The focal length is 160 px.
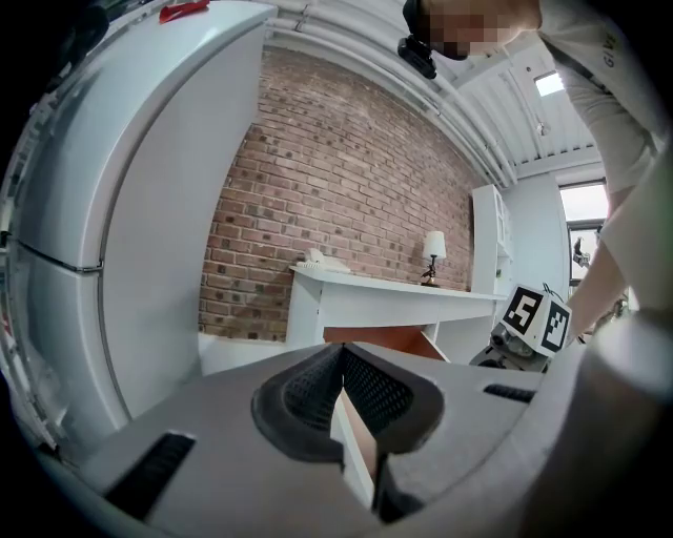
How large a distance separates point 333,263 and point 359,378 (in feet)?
1.860

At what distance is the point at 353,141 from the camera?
848mm

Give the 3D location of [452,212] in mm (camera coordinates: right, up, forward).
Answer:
(1079, 518, 1266)

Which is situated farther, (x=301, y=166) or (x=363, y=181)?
(x=363, y=181)

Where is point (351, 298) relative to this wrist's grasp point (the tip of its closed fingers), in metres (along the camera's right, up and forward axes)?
(0.015, 0.001, 0.153)

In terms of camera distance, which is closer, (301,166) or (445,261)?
(301,166)

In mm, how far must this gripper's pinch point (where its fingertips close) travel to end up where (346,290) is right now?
149

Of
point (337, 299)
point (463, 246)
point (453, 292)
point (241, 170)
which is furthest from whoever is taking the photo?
point (463, 246)

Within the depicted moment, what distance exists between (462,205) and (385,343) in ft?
5.750

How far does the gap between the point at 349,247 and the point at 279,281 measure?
40.6 cm

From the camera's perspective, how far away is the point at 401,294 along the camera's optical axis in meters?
0.301

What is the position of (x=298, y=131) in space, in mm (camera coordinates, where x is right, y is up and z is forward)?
(-223, 761, 715)

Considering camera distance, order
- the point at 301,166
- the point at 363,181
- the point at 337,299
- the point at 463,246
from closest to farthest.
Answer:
1. the point at 337,299
2. the point at 301,166
3. the point at 363,181
4. the point at 463,246

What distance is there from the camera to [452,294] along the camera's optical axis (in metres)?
0.286

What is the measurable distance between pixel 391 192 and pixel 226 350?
1.287 meters

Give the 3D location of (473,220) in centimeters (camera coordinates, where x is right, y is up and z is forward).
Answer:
(156.2, 54.8, 146.4)

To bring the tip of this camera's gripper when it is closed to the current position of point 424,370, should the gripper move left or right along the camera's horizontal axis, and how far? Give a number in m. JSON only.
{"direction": "right", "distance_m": 0.031}

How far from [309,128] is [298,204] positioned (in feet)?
1.614

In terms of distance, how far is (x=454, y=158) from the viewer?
1.338 meters

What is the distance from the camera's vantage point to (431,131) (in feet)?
3.888

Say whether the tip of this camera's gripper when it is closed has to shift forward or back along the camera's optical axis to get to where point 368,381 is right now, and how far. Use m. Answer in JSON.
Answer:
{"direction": "back", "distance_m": 0.037}

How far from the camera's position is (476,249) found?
1.307 metres

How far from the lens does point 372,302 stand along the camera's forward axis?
27.8cm

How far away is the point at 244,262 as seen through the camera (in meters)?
0.655

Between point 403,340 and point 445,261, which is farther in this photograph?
point 445,261

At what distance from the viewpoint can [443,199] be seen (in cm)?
120.4

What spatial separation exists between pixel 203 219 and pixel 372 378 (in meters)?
0.676
